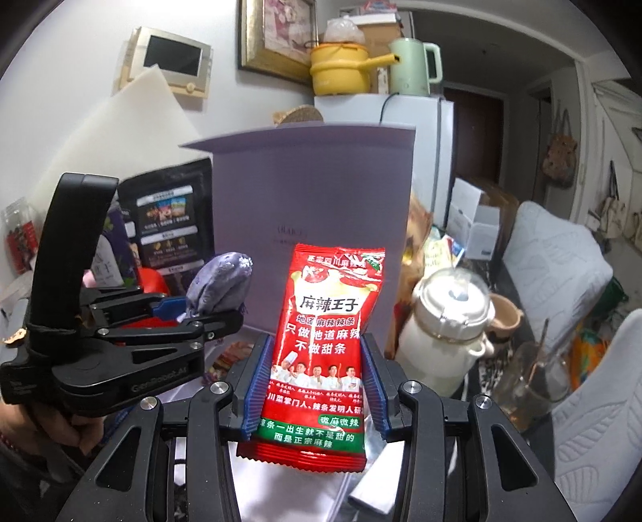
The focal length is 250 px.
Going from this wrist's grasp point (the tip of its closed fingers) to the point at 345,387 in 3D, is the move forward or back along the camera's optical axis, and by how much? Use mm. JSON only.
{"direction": "back", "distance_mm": 31}

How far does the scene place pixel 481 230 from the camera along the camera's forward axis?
21.15 inches

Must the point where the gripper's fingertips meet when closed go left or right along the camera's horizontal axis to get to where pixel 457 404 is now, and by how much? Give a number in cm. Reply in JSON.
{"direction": "right", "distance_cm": 4.9}

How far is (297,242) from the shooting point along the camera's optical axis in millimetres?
249

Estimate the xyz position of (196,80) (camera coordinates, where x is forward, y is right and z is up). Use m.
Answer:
(0.379, -0.269, 0.434)

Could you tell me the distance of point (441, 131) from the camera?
653 mm

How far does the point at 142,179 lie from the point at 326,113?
0.744 metres

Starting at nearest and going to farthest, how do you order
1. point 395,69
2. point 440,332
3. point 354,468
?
point 354,468 < point 440,332 < point 395,69

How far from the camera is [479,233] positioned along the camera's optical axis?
1.779 ft

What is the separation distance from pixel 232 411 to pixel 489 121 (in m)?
3.937

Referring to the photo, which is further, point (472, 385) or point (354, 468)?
point (472, 385)

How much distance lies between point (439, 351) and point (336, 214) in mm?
166

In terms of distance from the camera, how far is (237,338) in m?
0.310

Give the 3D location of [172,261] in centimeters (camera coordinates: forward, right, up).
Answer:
(29.5, -19.5, 1.7)

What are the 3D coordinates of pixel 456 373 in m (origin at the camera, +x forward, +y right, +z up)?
(0.212, 0.145, -0.103)

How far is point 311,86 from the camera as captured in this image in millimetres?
818

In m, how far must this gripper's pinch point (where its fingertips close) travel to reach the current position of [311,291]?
0.027

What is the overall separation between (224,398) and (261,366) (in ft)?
0.073

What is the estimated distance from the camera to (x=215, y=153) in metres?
0.244

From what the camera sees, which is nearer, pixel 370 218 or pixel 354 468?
pixel 354 468

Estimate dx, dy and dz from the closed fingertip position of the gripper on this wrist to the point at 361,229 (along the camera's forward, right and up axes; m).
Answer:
(0.093, 0.041, 0.077)

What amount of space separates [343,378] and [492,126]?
12.778ft

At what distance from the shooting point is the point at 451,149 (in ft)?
2.196

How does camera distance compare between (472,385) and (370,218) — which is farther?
(472,385)

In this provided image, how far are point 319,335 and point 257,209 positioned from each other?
0.181 m

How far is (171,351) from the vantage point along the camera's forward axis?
111 mm

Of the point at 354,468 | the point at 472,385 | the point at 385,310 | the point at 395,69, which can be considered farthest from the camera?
the point at 395,69
